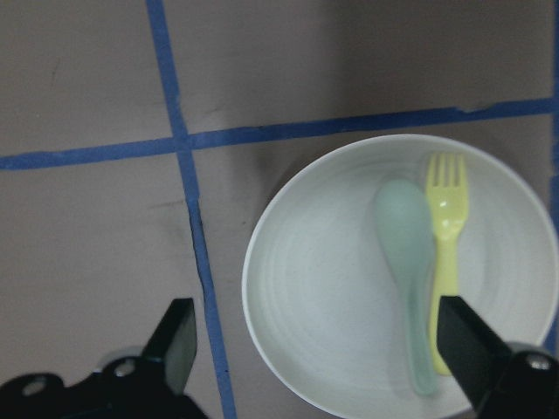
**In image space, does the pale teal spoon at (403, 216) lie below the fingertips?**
No.

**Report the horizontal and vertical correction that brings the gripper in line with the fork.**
8.5 centimetres right, 3.6 centimetres up.

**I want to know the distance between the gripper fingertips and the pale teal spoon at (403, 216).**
13.1 centimetres.

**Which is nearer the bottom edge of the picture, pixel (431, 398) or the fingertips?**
Pixel (431, 398).

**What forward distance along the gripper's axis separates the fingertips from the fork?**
10.2 centimetres.

